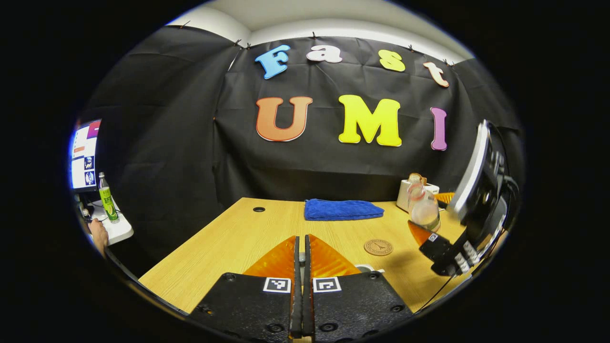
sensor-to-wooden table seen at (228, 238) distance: 0.369 m
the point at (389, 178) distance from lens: 0.692 m
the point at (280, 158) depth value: 0.741 m
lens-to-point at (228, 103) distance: 0.742 m
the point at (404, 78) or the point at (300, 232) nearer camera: The point at (300, 232)
